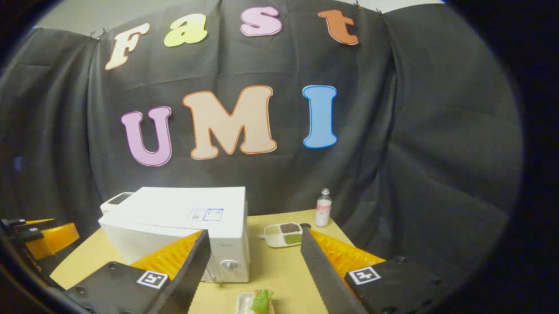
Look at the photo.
Of the spot at (272,292) and the small bottle at pixel (322,207), the one in front from the camera's view is the spot at (272,292).
The table at pixel (286,288) sits 39.5 cm from the camera.
From the viewpoint of this photo, the spot at (233,31) is 60.9 cm away.
